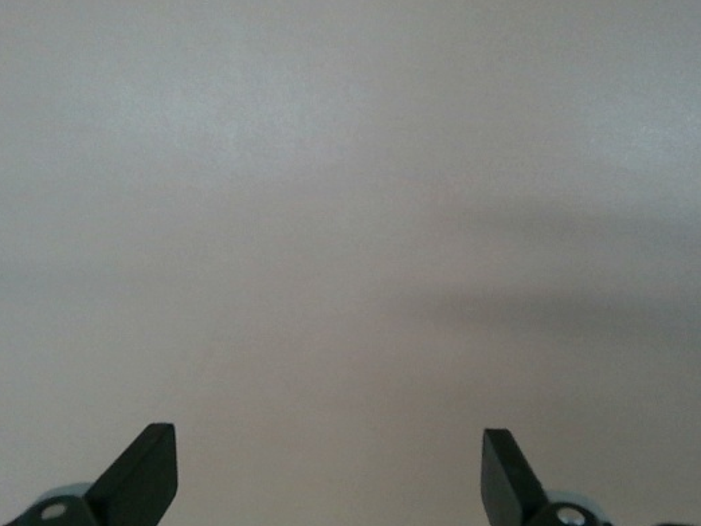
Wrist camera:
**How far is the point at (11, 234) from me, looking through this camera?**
58.1cm.

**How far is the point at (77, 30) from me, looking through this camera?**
53.1cm.

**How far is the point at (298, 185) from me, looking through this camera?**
54.4cm.

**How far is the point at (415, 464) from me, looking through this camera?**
59.7cm.

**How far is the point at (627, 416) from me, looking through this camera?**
56.4cm.

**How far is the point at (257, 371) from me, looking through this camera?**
58.9cm.

